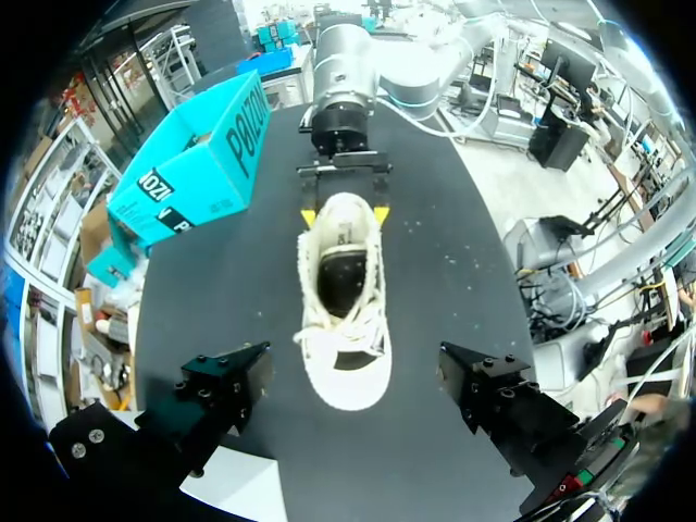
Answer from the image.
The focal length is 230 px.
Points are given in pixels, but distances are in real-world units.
The spot at pixel (447, 312) is how far from the spot at pixel (373, 449)? Reply in plain English. -> They're about 19.9 cm apart.
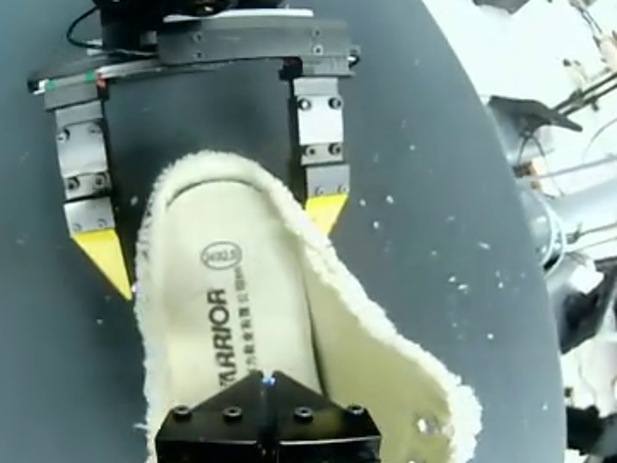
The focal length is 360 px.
The spot at pixel (211, 183) is how far from the spot at pixel (241, 368)? Reply in plain English. -> They're about 7.8 cm apart.
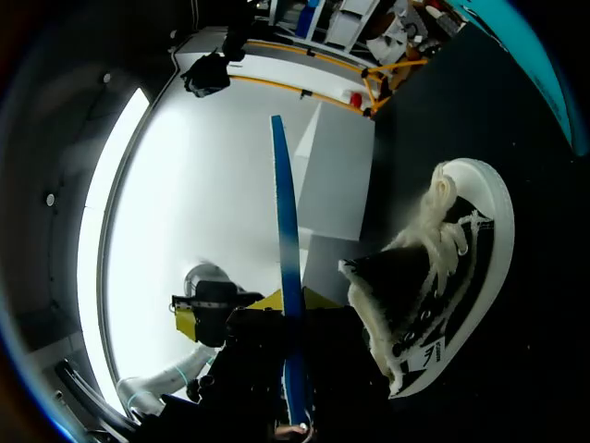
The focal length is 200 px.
The spot at pixel (367, 239) is how far from the spot at pixel (380, 156)? Reply in plain English. -> They're about 17.1 cm apart.
